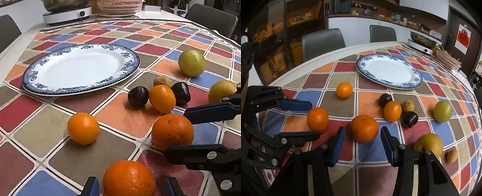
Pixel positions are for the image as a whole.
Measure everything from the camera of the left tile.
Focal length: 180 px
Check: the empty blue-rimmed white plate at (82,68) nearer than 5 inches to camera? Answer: No.
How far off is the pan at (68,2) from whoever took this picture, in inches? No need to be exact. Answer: 28
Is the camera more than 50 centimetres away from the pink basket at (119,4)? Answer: Yes.
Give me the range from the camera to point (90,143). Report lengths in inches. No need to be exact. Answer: 7
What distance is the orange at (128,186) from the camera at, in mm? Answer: 105
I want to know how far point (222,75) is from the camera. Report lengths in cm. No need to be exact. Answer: 32
